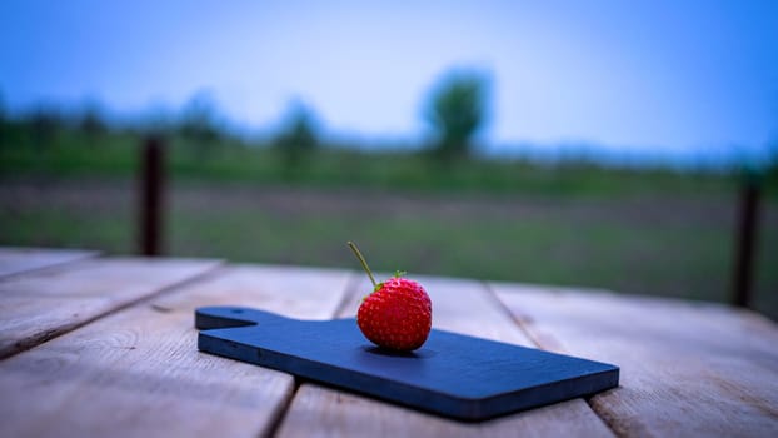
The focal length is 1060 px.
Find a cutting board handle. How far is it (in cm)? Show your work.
Location: (232, 317)
Endpoints: (195, 318), (287, 318)
Span in the image = 287 - 195 = 92 px
True span ≈ 4.8 cm
Depth = focal length · true span / span in the image = 1060 · 4.8 / 92 = 55.3 cm
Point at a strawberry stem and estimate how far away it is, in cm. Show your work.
Location: (363, 262)
Endpoints: (350, 242), (377, 285)
Span in the image = √((377 - 350)² + (285 - 242)²) = 51 px
True span ≈ 2.5 cm
Depth = focal length · true span / span in the image = 1060 · 2.5 / 51 = 52.0 cm
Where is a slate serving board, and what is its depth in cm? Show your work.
Location: (405, 374)
Endpoints: (199, 333), (616, 386)
Span in the image = √((616 - 199)² + (386 - 333)²) = 420 px
True span ≈ 18.7 cm
Depth = focal length · true span / span in the image = 1060 · 18.7 / 420 = 47.2 cm
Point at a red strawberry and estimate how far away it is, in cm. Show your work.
Location: (394, 312)
Endpoints: (349, 242), (418, 347)
Span in the image = √((418 - 349)² + (347 - 242)²) = 126 px
True span ≈ 5.9 cm
Depth = focal length · true span / span in the image = 1060 · 5.9 / 126 = 49.6 cm
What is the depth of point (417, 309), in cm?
50.2
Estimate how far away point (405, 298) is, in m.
0.504
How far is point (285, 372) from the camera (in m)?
0.472
